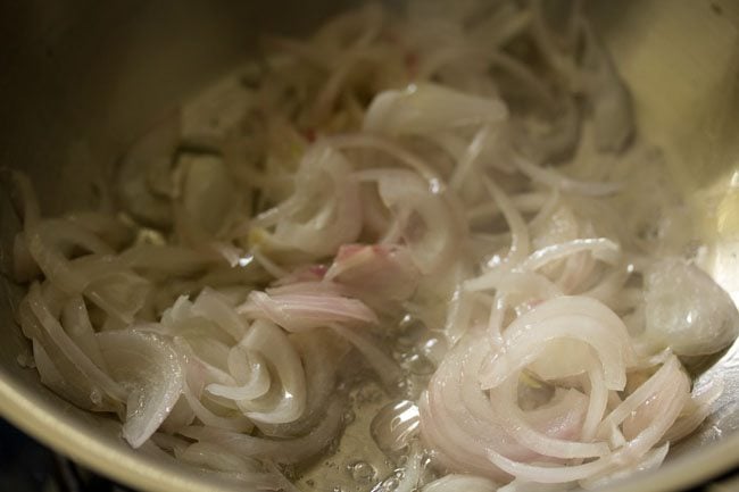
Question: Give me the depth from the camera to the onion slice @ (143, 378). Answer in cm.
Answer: That's 41.7cm.

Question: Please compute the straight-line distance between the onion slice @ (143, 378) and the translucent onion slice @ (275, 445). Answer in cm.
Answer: Approximately 4.6cm.

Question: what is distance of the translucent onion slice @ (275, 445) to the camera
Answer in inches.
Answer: Looks like 16.5in.

